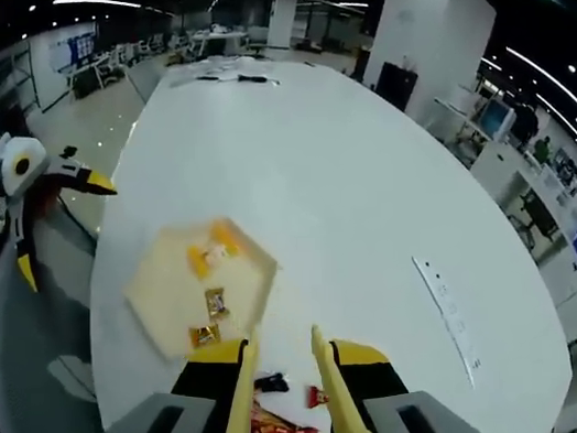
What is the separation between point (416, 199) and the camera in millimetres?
525

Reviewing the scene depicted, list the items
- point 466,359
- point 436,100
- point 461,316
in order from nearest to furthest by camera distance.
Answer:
point 466,359 → point 461,316 → point 436,100

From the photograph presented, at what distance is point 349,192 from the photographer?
0.499m

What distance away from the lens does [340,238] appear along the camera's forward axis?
408 mm

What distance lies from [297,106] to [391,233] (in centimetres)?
60.1

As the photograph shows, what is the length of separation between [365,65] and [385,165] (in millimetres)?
3106

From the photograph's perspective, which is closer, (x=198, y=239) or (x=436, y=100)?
(x=198, y=239)

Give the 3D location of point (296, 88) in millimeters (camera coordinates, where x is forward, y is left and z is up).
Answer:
(977, -37, 603)

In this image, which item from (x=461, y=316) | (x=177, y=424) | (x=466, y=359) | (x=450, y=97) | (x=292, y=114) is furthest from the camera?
(x=450, y=97)

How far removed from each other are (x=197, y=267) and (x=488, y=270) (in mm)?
637

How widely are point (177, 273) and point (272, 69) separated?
1.336 m

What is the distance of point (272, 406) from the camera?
21.4 centimetres

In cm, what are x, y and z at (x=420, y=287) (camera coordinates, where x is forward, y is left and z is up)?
(35.8, -23.8, -12.2)

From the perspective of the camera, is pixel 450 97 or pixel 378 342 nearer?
pixel 378 342

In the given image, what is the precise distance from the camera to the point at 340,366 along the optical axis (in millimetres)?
72

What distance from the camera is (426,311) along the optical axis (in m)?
0.326

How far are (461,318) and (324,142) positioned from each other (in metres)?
0.554

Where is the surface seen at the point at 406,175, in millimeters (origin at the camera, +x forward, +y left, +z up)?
(594, -333, 122)

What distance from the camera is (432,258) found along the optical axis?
40.6cm

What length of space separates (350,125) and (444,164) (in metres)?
0.381

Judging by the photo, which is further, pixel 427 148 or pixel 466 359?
pixel 427 148

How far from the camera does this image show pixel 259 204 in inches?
17.14

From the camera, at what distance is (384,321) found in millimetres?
309
